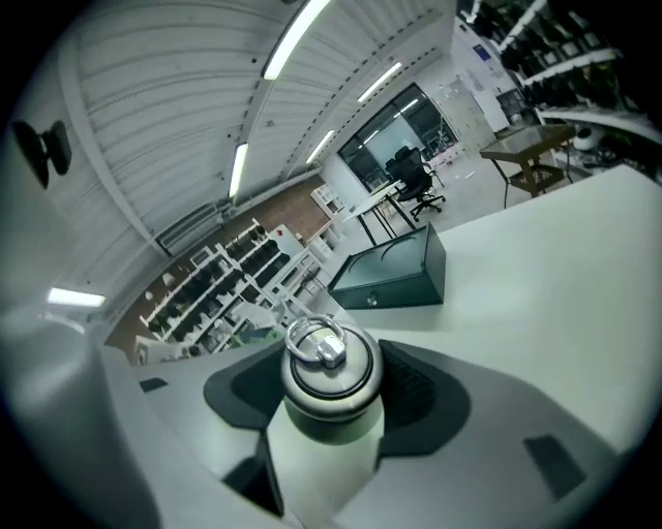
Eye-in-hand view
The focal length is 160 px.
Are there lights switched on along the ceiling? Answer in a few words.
Yes, several are lit
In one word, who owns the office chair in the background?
Unknown
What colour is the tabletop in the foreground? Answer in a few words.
White or pale
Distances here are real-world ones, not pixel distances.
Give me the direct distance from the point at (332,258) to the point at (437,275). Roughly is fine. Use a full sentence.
The real-world distance between the point at (332,258) and the point at (437,275) is approximately 3.8m.
